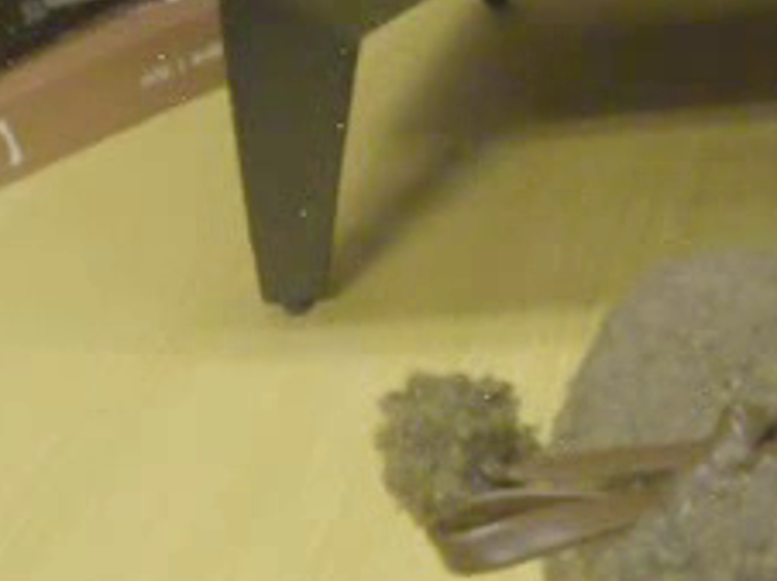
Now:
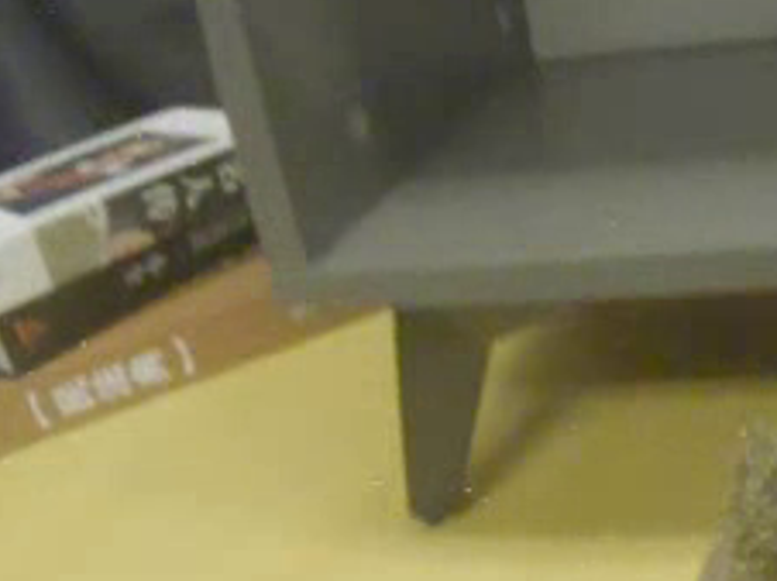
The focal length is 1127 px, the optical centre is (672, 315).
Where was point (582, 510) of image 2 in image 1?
[488, 282]
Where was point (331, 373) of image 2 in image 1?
[180, 147]
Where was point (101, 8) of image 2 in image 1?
out of view
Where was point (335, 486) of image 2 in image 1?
[180, 282]
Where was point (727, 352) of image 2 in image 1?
[670, 84]
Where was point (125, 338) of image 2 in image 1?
out of view
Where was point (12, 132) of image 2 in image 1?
out of view
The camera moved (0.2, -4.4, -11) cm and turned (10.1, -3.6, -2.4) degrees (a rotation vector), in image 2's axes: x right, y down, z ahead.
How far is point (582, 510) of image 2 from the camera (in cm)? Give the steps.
Same point in image 1: (488, 282)
Lens distortion: too large to triangulate
Estimated depth ≈ 43.3 cm
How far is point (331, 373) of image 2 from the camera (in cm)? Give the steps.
Same point in image 1: (180, 147)
Lens distortion: too large to triangulate
Estimated depth ≈ 57.3 cm
